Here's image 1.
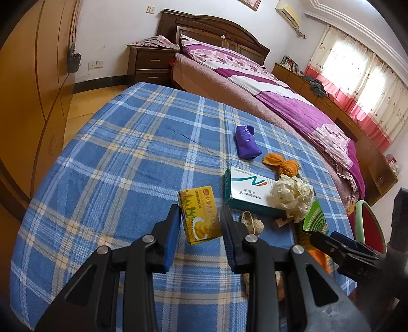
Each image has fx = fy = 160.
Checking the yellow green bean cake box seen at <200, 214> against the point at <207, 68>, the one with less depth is the yellow green bean cake box seen at <200, 214>.
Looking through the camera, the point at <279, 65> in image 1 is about 253.4 cm away.
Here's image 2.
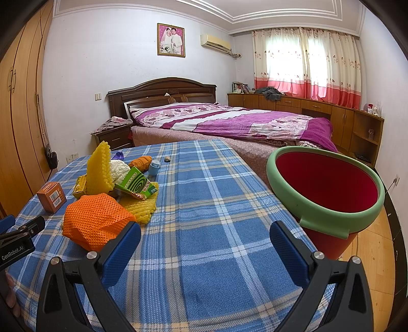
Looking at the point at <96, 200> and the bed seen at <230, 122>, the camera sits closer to the point at <96, 200>.
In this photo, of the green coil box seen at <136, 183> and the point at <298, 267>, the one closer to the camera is the point at <298, 267>.
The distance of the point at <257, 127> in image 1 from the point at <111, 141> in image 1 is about 30.7 cm.
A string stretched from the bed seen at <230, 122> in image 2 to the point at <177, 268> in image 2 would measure 93.9 cm.
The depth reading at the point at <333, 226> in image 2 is 13.7 cm.
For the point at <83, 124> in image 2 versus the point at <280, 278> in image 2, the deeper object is the point at <83, 124> in image 2.
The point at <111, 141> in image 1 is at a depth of 18.4 cm.
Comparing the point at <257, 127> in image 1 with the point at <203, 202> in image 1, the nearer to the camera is the point at <203, 202> in image 1.
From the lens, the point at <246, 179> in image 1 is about 18.7 cm away.
